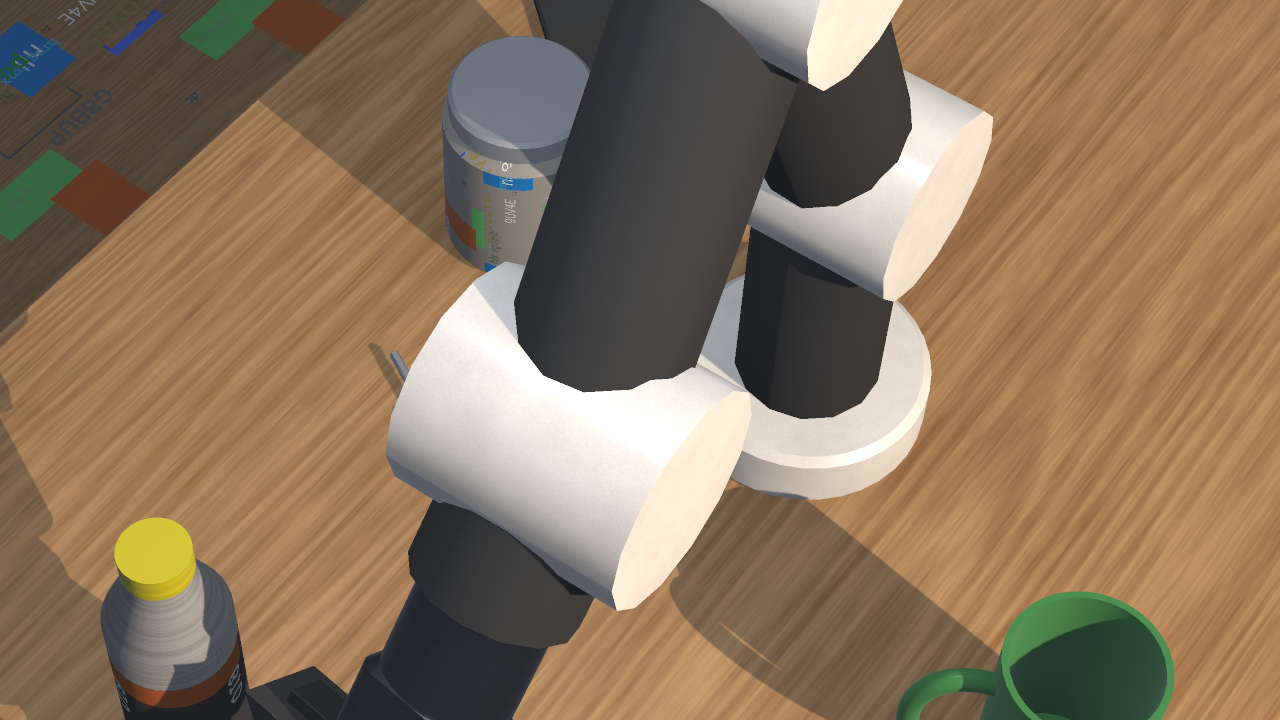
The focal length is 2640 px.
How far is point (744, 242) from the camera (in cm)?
132.2
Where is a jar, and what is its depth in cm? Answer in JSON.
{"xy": [506, 143], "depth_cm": 121.9}
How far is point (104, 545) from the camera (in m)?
1.208
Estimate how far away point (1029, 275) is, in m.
1.317
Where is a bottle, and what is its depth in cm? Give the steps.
Position in the image: (172, 630)
Edges: (103, 636), (234, 613)
Size in pixels = √((234 - 103)² + (636 - 613)²) = 133 px
Physical size ≈ 5.2 cm
Depth = focal length × physical size / size in pixels = 2640 × 5.2 / 133 = 103.2 cm
